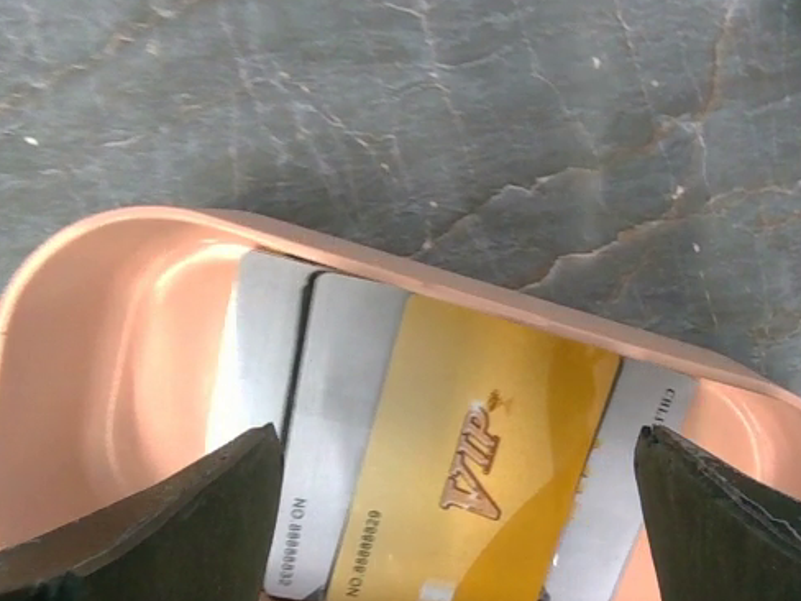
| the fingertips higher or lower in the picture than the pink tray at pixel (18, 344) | lower |
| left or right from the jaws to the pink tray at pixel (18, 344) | left |
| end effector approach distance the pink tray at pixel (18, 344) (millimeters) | 15 |
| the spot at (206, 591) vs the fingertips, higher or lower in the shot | lower |
